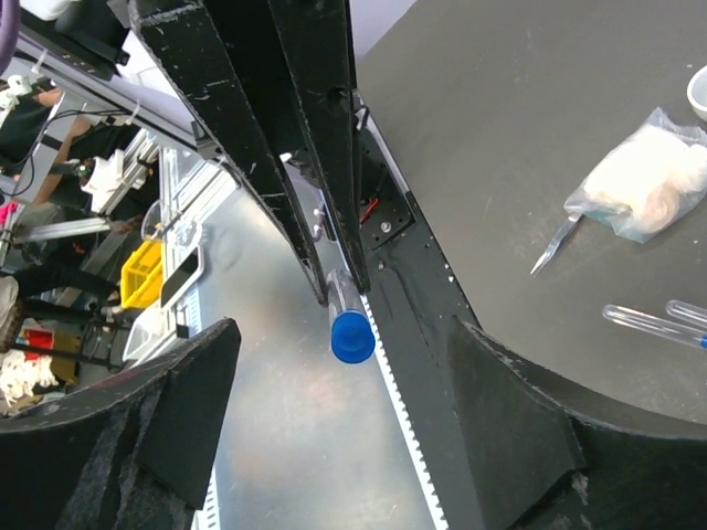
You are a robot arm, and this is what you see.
Compare the depth of point [200, 246] and point [425, 109]. Which is farther?
Answer: point [200, 246]
Compare the depth of point [358, 237] and point [288, 45]. Which is farther?
Answer: point [358, 237]
Compare the depth of point [408, 295] and point [196, 101]. Which is farther?
Answer: point [408, 295]
Q: distance between point [196, 101] and point [288, 45]? [centimeters] Don't use digits.
Answer: three centimetres
Estimate, in the real 3D scene, the distance from point [358, 237] to point [200, 246]. [centimeters] Don't use digits.
Answer: seventy-seven centimetres
distance from point [556, 459] to point [425, 109]? [centimeters] Don't use digits.
Answer: fifty-eight centimetres
Need depth of point [556, 459] from the camera. [centimeters] Don't use digits.
Answer: seven centimetres
